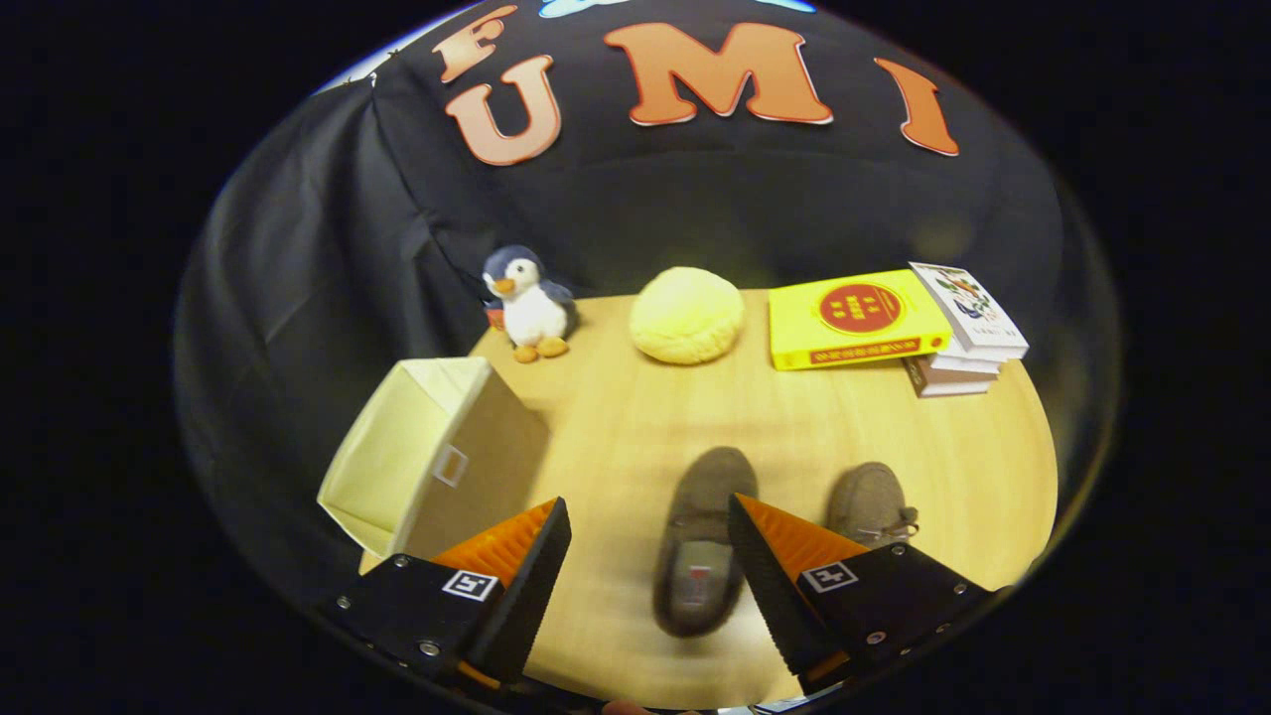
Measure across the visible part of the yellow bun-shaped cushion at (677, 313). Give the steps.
Actual size ≈ 15.7 cm
Endpoints: (633, 303), (739, 329)
Size in pixels = √((739 − 633)² + (329 − 303)²) = 109 px
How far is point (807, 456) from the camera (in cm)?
33.4
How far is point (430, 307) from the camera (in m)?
0.81
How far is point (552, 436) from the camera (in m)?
0.45
